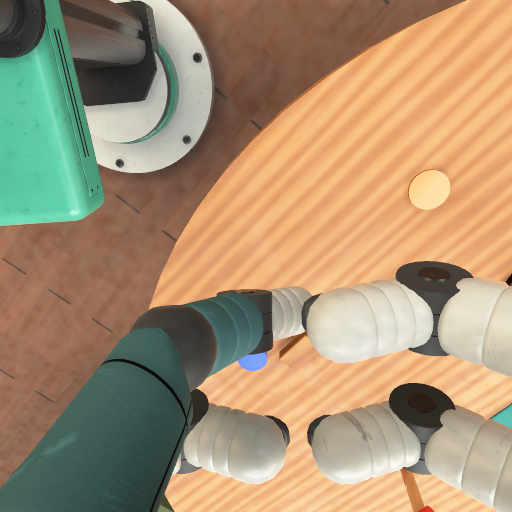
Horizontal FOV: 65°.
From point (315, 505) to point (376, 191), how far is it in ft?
1.86

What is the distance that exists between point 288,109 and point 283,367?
360 mm

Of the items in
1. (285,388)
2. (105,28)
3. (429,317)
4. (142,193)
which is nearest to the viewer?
(429,317)

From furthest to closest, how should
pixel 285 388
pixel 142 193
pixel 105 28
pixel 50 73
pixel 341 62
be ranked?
pixel 142 193, pixel 341 62, pixel 105 28, pixel 285 388, pixel 50 73

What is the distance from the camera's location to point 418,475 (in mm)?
672

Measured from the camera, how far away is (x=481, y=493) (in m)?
0.09

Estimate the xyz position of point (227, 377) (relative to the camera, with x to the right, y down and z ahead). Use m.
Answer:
(-0.043, 0.184, 0.610)

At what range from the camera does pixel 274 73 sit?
3.661 feet

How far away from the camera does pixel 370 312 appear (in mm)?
82

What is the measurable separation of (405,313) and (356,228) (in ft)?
1.44

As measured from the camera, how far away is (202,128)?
1.14 meters

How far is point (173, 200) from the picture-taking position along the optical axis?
127.3 centimetres

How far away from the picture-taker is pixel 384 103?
0.45 m

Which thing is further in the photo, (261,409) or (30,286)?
(30,286)

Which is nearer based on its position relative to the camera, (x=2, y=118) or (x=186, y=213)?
(x=2, y=118)

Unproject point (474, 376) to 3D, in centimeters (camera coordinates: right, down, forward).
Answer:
(31.9, 17.6, 58.8)

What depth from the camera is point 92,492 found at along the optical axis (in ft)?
0.15

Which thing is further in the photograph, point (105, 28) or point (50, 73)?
point (105, 28)

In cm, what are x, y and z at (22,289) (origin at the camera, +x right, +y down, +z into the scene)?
(-82.8, 11.9, 142.7)

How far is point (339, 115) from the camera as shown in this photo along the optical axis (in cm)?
45.6

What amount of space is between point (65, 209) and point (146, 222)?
0.85m

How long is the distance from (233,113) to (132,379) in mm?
1181

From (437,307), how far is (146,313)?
6.1 centimetres
